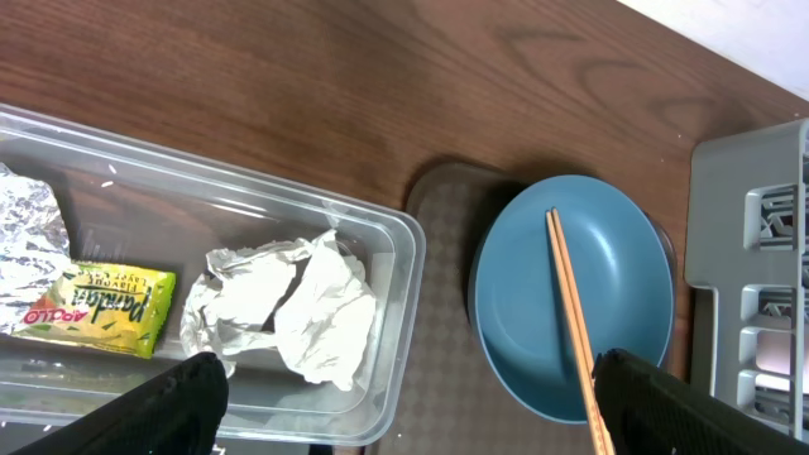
**distance from fingertips to the foil seen at column 34, row 245? In cm, please. No need to be exact.**
27

